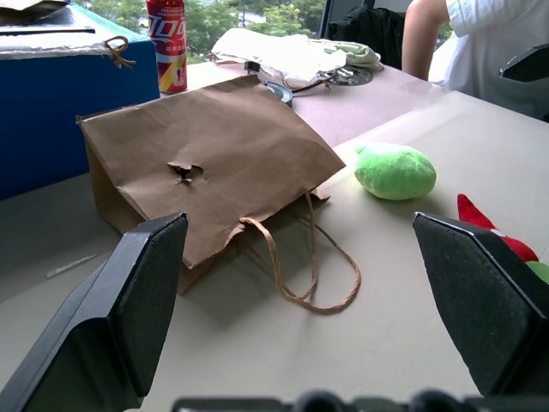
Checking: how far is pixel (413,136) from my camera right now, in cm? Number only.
51.3
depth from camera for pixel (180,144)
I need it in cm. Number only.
28.0
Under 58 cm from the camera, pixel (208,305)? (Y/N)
Y.
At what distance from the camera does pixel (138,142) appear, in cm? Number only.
26.2
